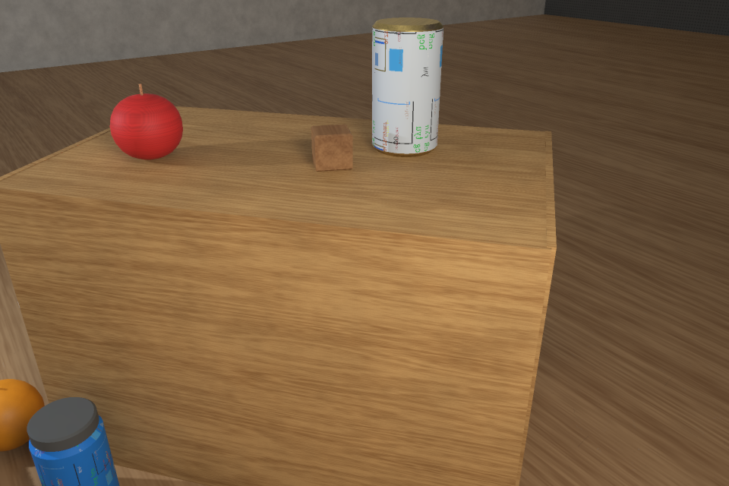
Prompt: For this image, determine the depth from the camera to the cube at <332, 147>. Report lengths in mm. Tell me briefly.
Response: About 550 millimetres.

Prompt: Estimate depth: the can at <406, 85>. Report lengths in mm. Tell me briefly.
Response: Depth: 560 millimetres.

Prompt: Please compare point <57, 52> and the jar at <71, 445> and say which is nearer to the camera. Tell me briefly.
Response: That would be the jar at <71, 445>.

